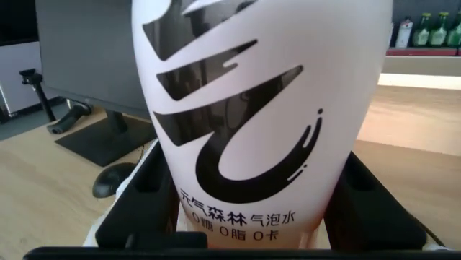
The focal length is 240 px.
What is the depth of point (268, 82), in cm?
5.2
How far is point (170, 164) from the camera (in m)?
0.077
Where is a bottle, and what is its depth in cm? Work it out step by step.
Pixel: (404, 33)
Edge pixels: (400, 48), (408, 16)
Span in the image = √((408 − 400)² + (48 − 16)²) = 33 px
True span ≈ 21.3 cm
Depth = focal length × true span / span in the image = 240 × 21.3 / 33 = 154.9 cm
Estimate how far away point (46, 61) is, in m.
0.638
